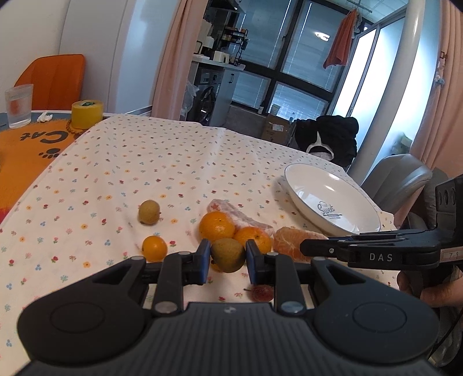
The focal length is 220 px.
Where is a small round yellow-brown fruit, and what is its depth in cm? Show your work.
Position in the image: (148, 210)
Edge pixels: (148, 224), (149, 199)
Size in pixels = sqrt((149 - 148)**2 + (224 - 199)**2) = 25 px
Actual size ~ 2.8 cm
Distance = focal length * actual size / size in pixels = 220 * 2.8 / 25 = 24.6 cm
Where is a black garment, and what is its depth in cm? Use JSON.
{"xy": [338, 131], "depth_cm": 117.4}
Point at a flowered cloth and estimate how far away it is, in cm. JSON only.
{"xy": [74, 224], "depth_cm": 19.2}
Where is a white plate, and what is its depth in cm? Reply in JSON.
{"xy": [327, 200], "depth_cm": 39.7}
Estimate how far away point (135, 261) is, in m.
0.09
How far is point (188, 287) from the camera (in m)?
0.18
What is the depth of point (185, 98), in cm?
143.3
